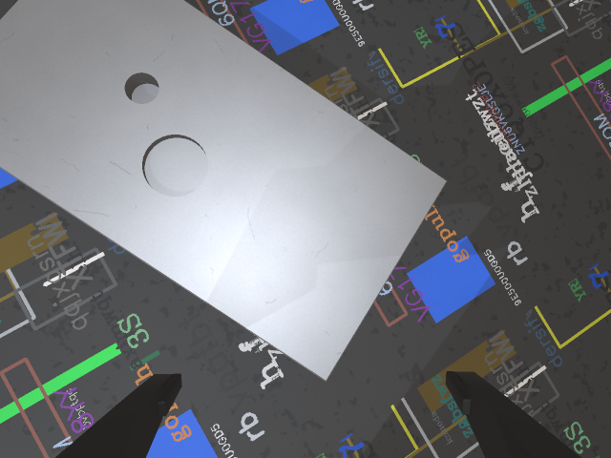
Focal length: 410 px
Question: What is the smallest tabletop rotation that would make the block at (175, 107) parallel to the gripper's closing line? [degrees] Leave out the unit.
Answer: 34

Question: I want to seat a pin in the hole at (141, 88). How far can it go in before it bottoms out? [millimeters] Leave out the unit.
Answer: 9

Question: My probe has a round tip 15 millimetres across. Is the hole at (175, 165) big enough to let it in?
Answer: Yes.

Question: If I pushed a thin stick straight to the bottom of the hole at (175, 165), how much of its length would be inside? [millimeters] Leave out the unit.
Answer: 4

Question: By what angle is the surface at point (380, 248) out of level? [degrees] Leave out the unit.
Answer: 0

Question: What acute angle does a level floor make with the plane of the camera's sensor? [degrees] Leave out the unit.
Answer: 10

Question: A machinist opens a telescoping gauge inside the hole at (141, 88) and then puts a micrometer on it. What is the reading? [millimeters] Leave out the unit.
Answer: 13

